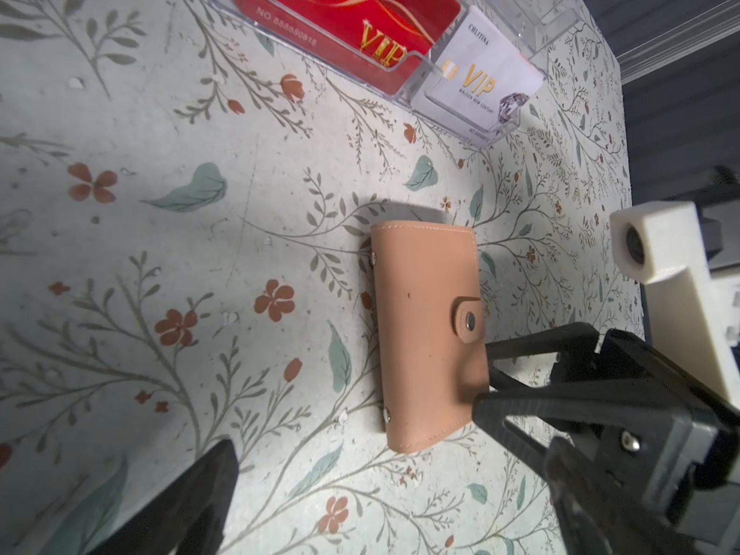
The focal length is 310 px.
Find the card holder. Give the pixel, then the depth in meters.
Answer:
(421, 311), 0.156 meters

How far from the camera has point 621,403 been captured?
0.416 feet

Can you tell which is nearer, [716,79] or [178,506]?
[178,506]

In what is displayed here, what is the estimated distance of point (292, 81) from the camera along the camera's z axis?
0.493 feet

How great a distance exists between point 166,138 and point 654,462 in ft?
0.742

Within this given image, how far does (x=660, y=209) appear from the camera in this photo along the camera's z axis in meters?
0.127

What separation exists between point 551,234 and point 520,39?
7.11 inches

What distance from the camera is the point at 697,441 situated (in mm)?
117

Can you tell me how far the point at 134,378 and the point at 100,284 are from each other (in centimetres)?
3.0

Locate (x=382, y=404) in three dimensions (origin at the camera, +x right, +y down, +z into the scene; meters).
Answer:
(0.007, 0.064, 0.167)

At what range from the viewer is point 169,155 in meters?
0.118

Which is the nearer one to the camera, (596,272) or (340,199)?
(340,199)

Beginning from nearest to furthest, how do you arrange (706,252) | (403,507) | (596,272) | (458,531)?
(706,252)
(403,507)
(458,531)
(596,272)

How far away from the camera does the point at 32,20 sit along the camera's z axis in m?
0.100

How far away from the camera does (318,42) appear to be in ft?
0.493

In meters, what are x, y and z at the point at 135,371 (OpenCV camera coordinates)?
(-0.077, 0.029, 0.108)

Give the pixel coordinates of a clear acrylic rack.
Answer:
[430,103]

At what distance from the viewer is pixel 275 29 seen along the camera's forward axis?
142 mm

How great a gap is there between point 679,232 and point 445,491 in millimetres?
178
